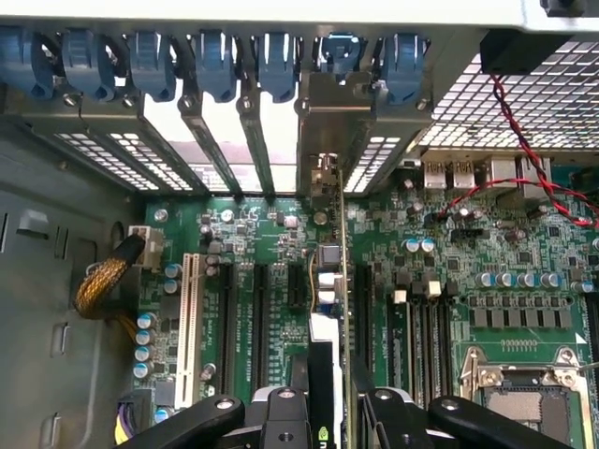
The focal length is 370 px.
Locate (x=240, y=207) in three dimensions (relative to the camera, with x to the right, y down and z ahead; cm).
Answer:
(-3.7, -1.4, 23.3)

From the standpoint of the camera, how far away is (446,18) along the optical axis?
8.8 centimetres

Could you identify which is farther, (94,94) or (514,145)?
(514,145)

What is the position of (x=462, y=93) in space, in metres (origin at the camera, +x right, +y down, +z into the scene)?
(0.066, -0.055, 0.147)

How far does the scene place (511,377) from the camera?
8.49 inches

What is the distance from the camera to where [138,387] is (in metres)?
0.213

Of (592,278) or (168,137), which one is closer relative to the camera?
(168,137)

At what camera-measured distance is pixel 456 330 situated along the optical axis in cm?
22.1

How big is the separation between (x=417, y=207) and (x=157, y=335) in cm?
17.7

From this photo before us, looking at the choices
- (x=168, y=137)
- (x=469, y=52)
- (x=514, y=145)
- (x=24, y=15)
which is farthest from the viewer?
(x=514, y=145)

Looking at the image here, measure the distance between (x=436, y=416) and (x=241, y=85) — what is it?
0.113m

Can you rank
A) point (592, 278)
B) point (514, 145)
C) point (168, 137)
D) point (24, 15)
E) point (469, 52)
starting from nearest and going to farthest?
point (24, 15) < point (469, 52) < point (168, 137) < point (514, 145) < point (592, 278)

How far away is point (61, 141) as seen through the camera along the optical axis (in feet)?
0.478

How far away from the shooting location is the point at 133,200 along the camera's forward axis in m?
0.226

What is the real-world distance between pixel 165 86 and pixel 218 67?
0.020m

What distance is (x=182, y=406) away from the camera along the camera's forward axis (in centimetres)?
20.2

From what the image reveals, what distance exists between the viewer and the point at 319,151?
15.9 centimetres

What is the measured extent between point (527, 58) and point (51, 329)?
0.656 feet

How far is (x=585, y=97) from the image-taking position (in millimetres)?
150

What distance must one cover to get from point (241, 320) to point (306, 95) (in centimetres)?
14.4

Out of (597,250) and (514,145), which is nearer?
(514,145)

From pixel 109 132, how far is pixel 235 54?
2.35 inches

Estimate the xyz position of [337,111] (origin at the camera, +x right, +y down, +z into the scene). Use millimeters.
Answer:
(13, -40, 125)
